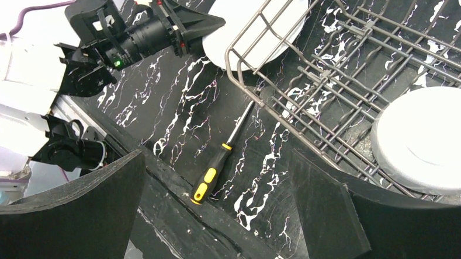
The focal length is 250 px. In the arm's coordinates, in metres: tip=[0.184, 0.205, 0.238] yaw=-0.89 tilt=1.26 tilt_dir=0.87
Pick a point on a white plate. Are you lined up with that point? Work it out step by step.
White plate: pixel (419, 136)
Spot straight below the gripper: (308, 183)
Offset right in the picture ≈ 0.119 m
Offset up in the picture ≈ 0.028 m
Picture right, in the arm's axes = (cos(yaw), sin(yaw)) = (cos(-0.89), sin(-0.89)) = (0.629, -0.777)
Picture up, in the arm's axes = (-sin(yaw), cos(yaw)) = (0.777, 0.629)
Move = offset right · picture right + offset up · picture up = 0.119 · (0.629, -0.777) + 0.028 · (0.777, 0.629) = (0.097, -0.075) m
Target = tip + move = (0.184, 0.205) + (0.097, -0.075) = (0.281, 0.130) m
Length of the move = √(0.097² + (-0.075)²) = 0.123 m
Lined up (within 0.02 m)? 0.123 ≥ 0.02, so no
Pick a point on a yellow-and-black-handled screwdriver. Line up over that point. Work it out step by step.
Yellow-and-black-handled screwdriver: pixel (205, 184)
Spot straight below the gripper: (308, 183)
Offset right in the picture ≈ -0.145 m
Offset up in the picture ≈ 0.005 m
Picture right, in the arm's axes = (cos(yaw), sin(yaw)) = (cos(-0.89), sin(-0.89)) = (0.629, -0.777)
Picture up, in the arm's axes = (-sin(yaw), cos(yaw)) = (0.777, 0.629)
Move = offset right · picture right + offset up · picture up = -0.145 · (0.629, -0.777) + 0.005 · (0.777, 0.629) = (-0.087, 0.116) m
Target = tip + move = (0.184, 0.205) + (-0.087, 0.116) = (0.097, 0.321) m
Length of the move = √((-0.087)² + 0.116²) = 0.145 m
Lined up before moving (within 0.02 m)? 0.145 ≥ 0.02, so no
